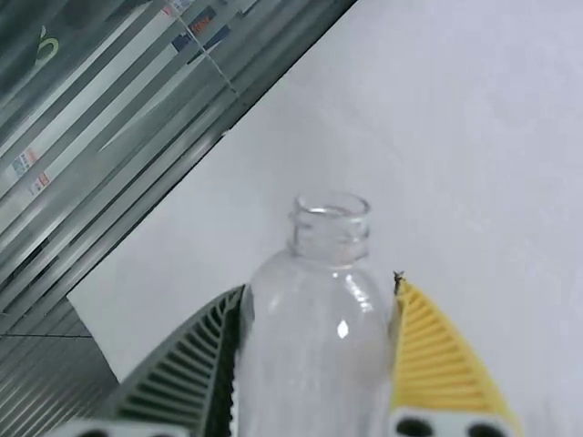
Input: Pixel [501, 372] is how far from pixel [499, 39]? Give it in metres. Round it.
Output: 0.24
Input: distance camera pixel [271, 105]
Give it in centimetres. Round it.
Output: 35
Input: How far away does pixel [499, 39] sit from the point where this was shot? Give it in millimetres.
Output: 309
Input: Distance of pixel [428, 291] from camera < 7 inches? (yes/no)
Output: No
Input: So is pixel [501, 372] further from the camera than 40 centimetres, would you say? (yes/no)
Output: No
